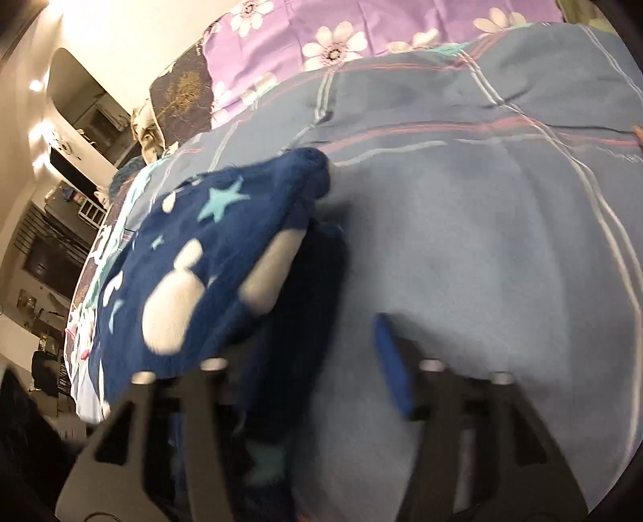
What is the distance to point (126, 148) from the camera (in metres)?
2.464

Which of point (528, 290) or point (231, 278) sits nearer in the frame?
point (528, 290)

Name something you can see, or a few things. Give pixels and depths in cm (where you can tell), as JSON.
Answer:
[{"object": "blanket", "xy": [482, 240], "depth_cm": 10.5}, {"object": "purple sheet", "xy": [342, 31]}, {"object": "fleece", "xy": [200, 273], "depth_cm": 14.6}]

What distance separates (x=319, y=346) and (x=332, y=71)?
54.5cm

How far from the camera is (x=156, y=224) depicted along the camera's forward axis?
0.264 m

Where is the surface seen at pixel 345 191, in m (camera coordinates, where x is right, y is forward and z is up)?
(0.019, 0.181, 0.047)

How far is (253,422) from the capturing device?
0.112 m

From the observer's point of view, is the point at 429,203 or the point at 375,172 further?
the point at 375,172

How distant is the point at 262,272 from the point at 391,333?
0.222ft

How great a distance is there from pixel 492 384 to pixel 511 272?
53 mm

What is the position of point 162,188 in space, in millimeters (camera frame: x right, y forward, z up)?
(-518, 664, 218)

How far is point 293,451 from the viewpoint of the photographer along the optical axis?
9.6 cm

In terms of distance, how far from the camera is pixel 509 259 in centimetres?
9.1

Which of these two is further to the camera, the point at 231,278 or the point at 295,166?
the point at 295,166

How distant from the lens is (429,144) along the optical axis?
17.1cm

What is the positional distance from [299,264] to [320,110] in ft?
1.177

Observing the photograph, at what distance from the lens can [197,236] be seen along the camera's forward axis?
181 mm

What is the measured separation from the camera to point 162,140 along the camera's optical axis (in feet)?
3.707
